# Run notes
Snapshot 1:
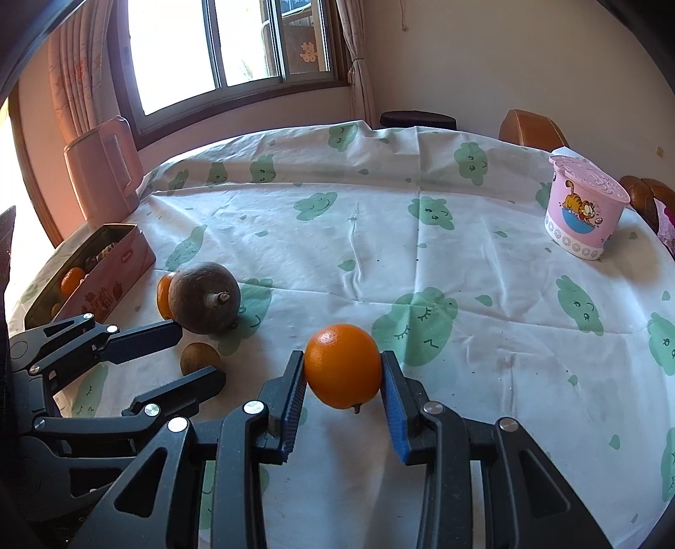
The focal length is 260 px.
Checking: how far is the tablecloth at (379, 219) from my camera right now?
23.6 cm
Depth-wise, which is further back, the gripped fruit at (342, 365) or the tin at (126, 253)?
the tin
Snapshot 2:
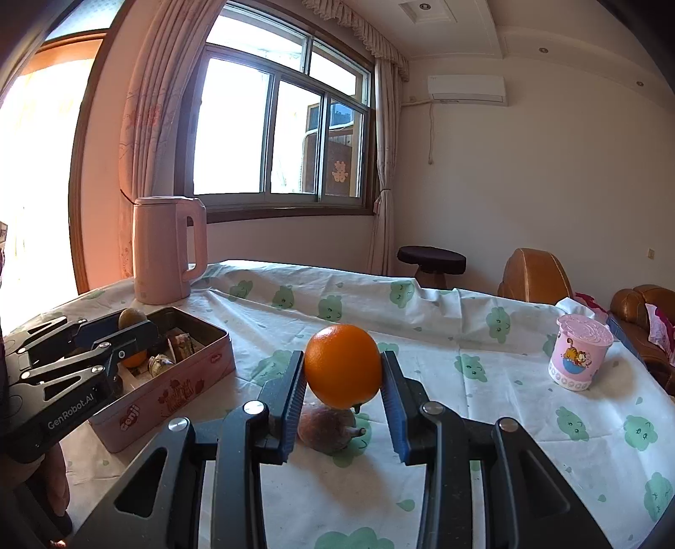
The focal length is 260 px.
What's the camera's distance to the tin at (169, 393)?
19.8 cm
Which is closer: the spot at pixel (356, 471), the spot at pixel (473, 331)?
the spot at pixel (356, 471)
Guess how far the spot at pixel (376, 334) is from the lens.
39.1 cm
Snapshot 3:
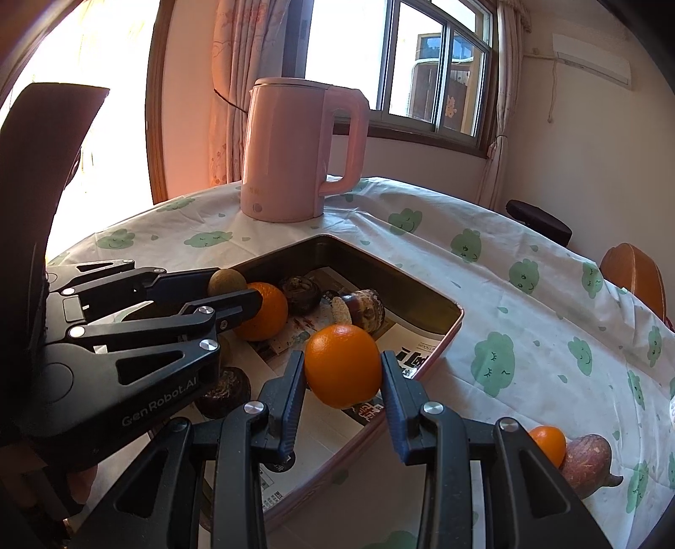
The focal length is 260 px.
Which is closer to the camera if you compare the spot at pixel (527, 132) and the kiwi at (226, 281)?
the kiwi at (226, 281)
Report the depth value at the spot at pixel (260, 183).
33.8 cm
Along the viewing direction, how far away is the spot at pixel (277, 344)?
18.7 cm
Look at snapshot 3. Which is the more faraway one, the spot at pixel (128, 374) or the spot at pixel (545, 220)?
the spot at pixel (545, 220)
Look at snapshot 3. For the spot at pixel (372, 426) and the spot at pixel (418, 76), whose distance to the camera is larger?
the spot at pixel (418, 76)
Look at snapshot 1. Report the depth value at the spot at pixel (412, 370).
13.0 cm
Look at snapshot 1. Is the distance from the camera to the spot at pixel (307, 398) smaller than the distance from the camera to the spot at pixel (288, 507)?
no
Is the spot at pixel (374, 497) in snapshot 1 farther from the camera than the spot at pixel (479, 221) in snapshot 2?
no
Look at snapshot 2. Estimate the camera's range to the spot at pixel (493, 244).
206.1 cm
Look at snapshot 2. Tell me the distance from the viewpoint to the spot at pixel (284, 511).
13.1 cm
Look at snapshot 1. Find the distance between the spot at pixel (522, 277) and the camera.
17.1 cm
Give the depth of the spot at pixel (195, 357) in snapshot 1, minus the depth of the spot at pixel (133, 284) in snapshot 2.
-34.1 cm
